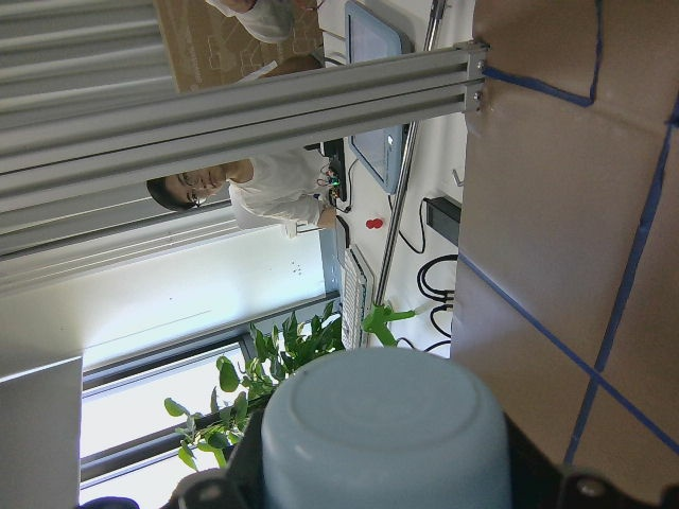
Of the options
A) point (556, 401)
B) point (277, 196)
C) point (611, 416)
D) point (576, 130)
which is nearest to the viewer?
point (576, 130)

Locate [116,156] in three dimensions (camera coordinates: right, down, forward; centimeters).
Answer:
(-18.7, -8.1, 40.8)

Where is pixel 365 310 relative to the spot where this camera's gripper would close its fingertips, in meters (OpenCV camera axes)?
(0.052, 0.090, 1.154)

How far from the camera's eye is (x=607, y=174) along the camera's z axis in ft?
1.34

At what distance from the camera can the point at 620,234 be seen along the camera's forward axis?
1.357 ft

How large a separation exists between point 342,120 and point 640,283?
29.7cm

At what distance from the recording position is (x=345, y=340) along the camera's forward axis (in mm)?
1587

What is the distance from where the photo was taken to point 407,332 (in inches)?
43.53

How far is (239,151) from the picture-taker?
448 mm

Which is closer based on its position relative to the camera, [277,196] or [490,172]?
[490,172]

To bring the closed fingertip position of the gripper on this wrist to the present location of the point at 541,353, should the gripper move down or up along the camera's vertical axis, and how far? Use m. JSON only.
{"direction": "down", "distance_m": 0.054}

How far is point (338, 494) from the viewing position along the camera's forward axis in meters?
0.10

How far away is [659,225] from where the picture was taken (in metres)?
0.38

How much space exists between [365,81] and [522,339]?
348mm

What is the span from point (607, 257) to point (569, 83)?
154 mm

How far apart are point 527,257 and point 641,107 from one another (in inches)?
8.05

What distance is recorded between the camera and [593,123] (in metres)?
0.41

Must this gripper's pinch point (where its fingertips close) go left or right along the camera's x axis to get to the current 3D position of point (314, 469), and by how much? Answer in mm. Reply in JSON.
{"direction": "left", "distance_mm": 17}

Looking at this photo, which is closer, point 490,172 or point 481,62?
point 481,62

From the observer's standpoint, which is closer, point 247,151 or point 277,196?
point 247,151

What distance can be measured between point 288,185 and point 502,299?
1.12m

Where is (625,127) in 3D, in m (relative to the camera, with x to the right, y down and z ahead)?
(0.220, -0.098, 0.381)

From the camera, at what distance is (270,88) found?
43.4cm

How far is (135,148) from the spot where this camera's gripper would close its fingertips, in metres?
0.34

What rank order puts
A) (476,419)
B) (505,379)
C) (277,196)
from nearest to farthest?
(476,419) < (505,379) < (277,196)

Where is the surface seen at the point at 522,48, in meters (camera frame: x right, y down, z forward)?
(0.168, -0.192, 0.458)

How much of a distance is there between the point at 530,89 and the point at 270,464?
448mm
